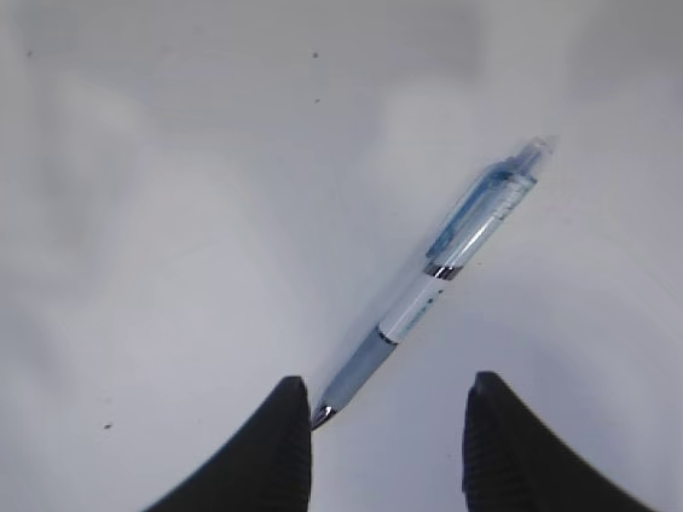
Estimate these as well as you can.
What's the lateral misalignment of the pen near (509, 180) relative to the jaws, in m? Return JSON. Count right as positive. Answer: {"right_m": 0.049}
